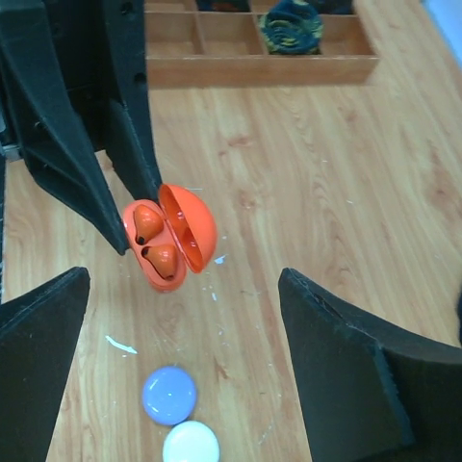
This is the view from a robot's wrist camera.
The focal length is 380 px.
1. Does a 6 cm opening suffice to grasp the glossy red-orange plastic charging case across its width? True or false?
True.
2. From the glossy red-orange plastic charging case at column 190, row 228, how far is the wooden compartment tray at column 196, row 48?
About 43 cm.
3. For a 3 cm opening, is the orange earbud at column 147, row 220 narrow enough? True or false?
True.
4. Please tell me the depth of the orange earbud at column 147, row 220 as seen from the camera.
About 18 cm.
